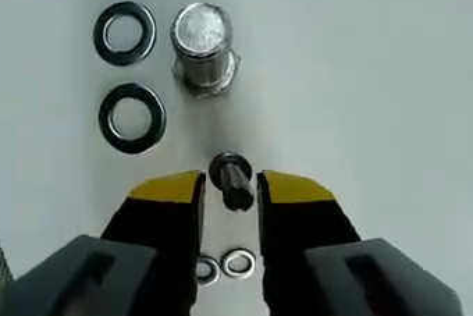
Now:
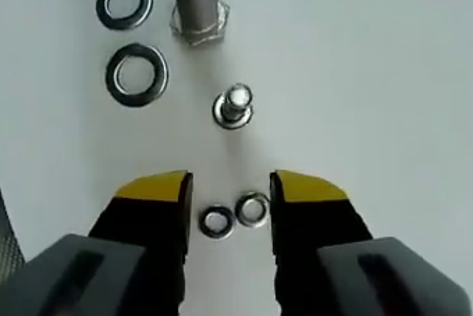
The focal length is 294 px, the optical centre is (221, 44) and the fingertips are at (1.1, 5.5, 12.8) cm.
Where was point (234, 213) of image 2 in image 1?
[219, 263]
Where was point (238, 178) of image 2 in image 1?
[226, 233]
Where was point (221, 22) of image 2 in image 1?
[230, 76]
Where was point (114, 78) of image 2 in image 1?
[108, 119]
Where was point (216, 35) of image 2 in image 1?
[222, 89]
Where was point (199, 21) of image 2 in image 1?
[205, 79]
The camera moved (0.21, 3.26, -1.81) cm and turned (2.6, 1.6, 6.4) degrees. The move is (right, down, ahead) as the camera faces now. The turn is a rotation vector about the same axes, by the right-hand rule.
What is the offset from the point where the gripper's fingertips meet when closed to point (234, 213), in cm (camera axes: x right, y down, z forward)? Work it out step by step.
Same point in image 1: (219, 263)
Lens distortion: too large to triangulate
Depth ≈ 13.6 cm
Right of the camera ≈ 0.7 cm
Down from the camera ≈ 8.9 cm
Offset = (right, down, depth) − fingertips = (0.7, 8.9, 13.6) − (1.1, 5.5, 12.8) = (-0.4, 3.4, 0.8) cm
If I closed now, would that point be between the fingertips? no
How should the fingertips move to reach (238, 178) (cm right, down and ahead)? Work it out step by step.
Same point in image 1: (226, 233)
Lens distortion: too large to triangulate
Depth ≈ 14.2 cm
Right of the camera ≈ 0.9 cm
Down from the camera ≈ 7.0 cm
Offset = (right, down, depth) − fingertips = (0.9, 7.0, 14.2) − (1.1, 5.5, 12.8) = (-0.2, 1.5, 1.4) cm
If I closed now, would that point be between the fingertips? maybe
